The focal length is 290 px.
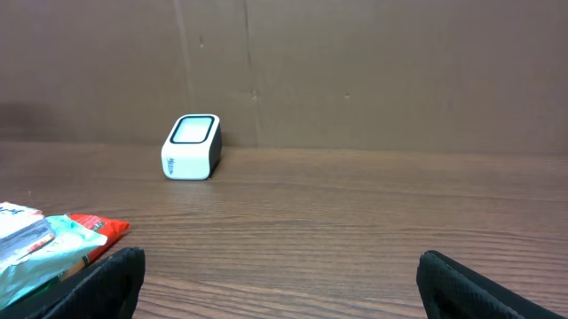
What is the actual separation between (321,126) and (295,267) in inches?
13.74

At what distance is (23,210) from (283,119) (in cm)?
46.6

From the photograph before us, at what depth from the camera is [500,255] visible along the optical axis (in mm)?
335

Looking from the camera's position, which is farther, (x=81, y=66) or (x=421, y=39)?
(x=81, y=66)

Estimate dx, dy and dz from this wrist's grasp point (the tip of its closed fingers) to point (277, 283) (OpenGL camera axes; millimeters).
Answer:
(-4, -101, -217)

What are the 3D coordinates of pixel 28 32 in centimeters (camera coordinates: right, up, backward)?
(-56.8, 28.4, -64.3)

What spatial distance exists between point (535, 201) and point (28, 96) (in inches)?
42.45

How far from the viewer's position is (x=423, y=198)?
450 millimetres

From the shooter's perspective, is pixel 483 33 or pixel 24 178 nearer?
pixel 483 33

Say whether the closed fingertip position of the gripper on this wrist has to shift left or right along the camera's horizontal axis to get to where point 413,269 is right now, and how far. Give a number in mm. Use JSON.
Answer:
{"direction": "right", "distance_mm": 148}

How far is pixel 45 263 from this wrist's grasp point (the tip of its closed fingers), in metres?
0.21

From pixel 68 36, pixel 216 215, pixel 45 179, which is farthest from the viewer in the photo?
pixel 68 36

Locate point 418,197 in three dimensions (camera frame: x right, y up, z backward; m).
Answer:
(0.216, -0.061, -0.453)

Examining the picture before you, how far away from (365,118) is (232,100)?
282mm

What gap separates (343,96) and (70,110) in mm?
664

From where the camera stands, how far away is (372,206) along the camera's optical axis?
0.43 meters

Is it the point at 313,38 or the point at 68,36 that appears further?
the point at 68,36

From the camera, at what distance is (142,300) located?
298 millimetres

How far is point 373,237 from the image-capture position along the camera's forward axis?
0.37 meters

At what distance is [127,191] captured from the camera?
0.50 meters

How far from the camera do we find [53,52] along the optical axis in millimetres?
654

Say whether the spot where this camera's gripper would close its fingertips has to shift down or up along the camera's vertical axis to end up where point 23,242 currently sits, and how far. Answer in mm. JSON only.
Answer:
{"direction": "down", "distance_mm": 27}

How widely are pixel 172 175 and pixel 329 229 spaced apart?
0.31 metres

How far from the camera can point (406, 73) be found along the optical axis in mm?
541

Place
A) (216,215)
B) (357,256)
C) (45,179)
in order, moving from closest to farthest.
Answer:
(357,256) → (216,215) → (45,179)

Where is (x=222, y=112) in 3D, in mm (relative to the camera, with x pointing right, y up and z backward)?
(-131, 103, -641)

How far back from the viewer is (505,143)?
56.3 centimetres
